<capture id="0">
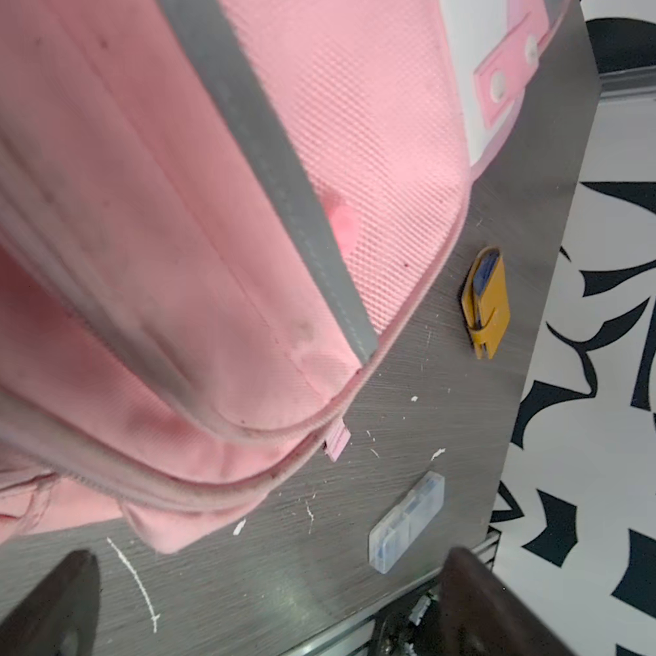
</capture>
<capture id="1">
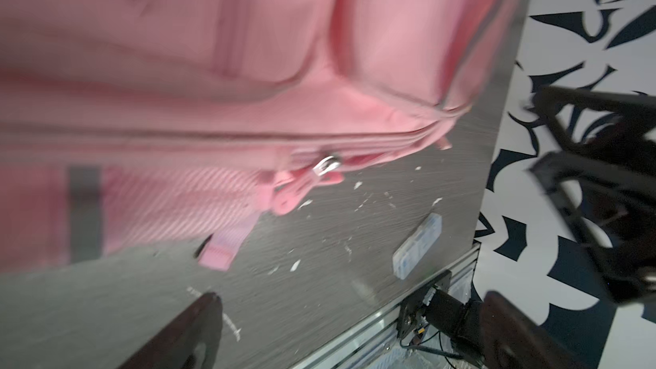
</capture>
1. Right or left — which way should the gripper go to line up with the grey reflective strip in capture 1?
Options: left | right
left
